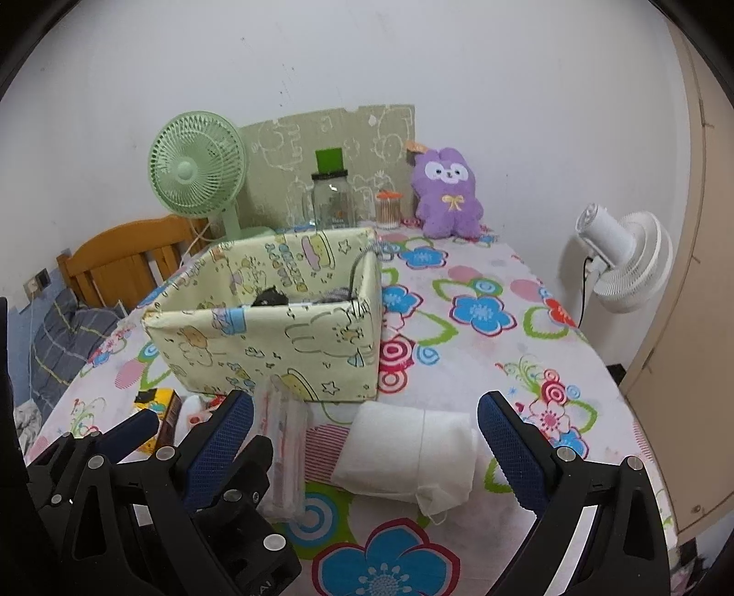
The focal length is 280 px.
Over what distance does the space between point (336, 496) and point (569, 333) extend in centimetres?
29.4

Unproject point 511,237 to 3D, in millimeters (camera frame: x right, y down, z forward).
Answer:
(387, -203, 656)

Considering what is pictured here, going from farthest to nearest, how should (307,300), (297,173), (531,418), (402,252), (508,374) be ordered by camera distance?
(297,173), (402,252), (307,300), (508,374), (531,418)

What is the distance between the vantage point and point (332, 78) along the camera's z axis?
0.464 metres

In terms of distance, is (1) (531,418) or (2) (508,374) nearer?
(1) (531,418)

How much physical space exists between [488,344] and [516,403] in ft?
0.251

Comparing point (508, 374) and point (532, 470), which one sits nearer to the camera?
point (532, 470)

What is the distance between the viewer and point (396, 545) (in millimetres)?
127

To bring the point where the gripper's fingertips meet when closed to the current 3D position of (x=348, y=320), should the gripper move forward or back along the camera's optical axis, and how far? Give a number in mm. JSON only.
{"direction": "forward", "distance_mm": 44}

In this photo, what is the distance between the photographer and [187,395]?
239 millimetres

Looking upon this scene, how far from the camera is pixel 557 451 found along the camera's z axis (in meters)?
0.063

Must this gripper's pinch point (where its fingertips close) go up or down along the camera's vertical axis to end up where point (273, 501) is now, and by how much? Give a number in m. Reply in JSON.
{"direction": "down", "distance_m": 0.061}

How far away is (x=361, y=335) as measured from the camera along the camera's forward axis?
18.0cm

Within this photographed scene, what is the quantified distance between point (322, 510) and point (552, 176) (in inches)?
31.86

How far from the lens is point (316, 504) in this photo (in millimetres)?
154

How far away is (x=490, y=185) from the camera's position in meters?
0.586

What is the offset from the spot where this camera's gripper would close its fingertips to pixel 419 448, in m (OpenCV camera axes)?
(0.033, 0.048, 0.032)

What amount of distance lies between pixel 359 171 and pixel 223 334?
0.541 m

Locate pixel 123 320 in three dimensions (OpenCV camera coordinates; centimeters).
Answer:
(-44.4, 1.1, 37.9)

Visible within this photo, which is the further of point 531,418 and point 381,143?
point 381,143

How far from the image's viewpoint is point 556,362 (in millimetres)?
234

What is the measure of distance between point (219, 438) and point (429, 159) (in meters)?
0.602

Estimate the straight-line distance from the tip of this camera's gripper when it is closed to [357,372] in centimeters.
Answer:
7.2

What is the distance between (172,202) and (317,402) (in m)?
0.479

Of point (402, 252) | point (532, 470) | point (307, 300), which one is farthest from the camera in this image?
point (402, 252)

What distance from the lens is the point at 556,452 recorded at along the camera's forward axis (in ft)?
0.206

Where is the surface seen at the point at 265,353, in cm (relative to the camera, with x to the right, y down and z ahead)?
(-7.2, 2.8, 19.6)
